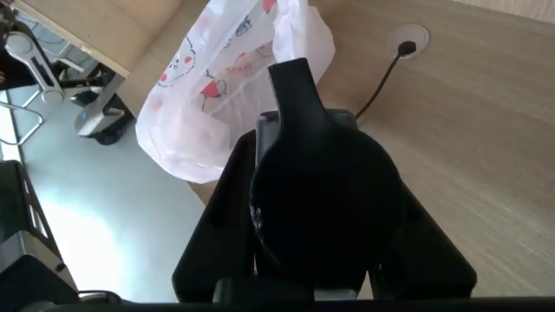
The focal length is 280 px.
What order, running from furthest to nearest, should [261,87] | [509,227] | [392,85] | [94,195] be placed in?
[94,195], [261,87], [392,85], [509,227]

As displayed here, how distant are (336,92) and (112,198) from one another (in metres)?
1.644

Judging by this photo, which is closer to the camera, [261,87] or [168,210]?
[261,87]

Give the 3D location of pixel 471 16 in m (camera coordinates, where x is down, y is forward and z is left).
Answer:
(-0.187, 0.381, -0.265)

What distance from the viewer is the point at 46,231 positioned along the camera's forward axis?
0.466 meters

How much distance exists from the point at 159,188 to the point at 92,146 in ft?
2.635

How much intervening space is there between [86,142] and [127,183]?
2.097 feet

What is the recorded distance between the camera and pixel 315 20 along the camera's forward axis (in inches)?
16.28

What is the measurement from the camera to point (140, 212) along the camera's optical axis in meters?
1.519

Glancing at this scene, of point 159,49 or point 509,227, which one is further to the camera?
point 159,49

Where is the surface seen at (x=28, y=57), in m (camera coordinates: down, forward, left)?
(-0.485, 1.405, 1.222)

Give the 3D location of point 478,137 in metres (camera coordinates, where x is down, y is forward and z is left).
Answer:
(-0.021, 0.328, -0.236)

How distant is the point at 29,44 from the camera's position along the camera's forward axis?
136.9 cm

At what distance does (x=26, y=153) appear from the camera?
7.655 feet

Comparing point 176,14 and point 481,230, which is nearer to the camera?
point 481,230

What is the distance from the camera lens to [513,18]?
351 millimetres

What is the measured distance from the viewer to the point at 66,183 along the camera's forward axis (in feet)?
6.293

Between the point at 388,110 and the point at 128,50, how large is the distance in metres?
0.677

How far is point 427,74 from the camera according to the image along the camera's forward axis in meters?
0.383

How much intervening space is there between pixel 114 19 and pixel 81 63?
202.1 centimetres

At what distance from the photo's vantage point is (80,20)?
25.57 inches

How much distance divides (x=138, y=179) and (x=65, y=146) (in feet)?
3.090

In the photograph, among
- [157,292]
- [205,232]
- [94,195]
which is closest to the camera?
[205,232]
